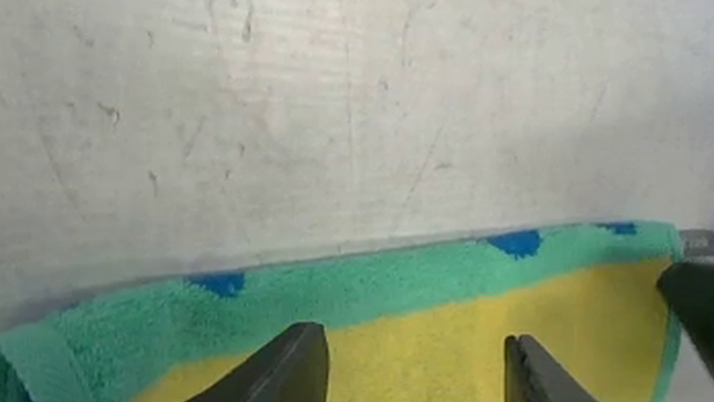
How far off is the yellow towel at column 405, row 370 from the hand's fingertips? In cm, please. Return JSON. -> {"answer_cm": 8.6}
